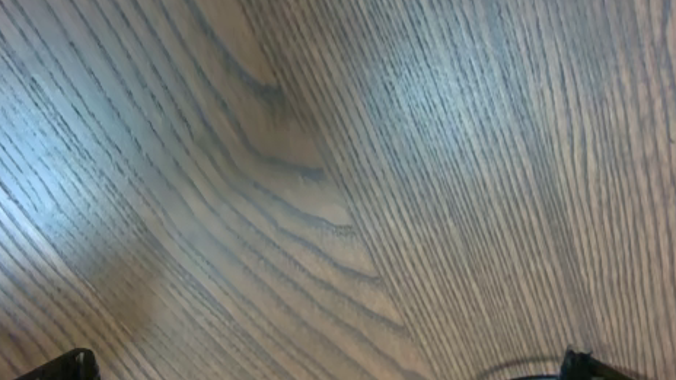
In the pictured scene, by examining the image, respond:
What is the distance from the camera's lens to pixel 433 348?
9.57 inches

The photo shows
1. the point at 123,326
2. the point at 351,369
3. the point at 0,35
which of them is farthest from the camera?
the point at 351,369

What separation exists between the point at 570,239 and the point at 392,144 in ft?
0.33

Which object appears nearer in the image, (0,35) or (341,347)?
(0,35)

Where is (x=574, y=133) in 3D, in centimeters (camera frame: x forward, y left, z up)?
(20.6, -10.2, 2.4)

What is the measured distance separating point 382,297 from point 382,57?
4.41 inches

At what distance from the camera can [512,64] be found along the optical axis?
19.2 centimetres

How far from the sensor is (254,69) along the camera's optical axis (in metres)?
0.18

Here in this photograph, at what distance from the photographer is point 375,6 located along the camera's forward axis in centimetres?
18.0

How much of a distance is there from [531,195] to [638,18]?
0.268 ft

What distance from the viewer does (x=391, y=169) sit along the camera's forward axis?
20.4 centimetres

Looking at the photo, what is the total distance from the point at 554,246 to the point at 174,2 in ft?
0.65

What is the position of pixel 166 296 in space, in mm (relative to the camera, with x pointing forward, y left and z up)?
(217, 80, -50)

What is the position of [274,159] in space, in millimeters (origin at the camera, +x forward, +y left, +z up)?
(198, 26, 13)

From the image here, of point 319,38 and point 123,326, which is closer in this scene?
point 319,38

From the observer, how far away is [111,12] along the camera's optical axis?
0.17 meters

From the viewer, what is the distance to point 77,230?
0.20 metres

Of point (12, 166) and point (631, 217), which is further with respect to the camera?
point (631, 217)

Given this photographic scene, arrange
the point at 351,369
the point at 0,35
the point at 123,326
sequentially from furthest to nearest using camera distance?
the point at 351,369
the point at 123,326
the point at 0,35

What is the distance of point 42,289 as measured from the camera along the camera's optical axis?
8.28 inches

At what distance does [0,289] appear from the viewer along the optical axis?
0.684 feet

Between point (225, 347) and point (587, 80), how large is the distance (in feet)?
0.67

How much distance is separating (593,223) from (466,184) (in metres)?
0.07
